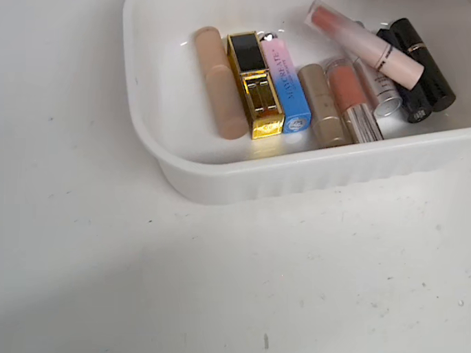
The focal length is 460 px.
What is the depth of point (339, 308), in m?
0.283
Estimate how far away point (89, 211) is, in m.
0.297
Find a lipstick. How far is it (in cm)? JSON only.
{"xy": [324, 17], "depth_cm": 34.3}
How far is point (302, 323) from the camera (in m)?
0.277
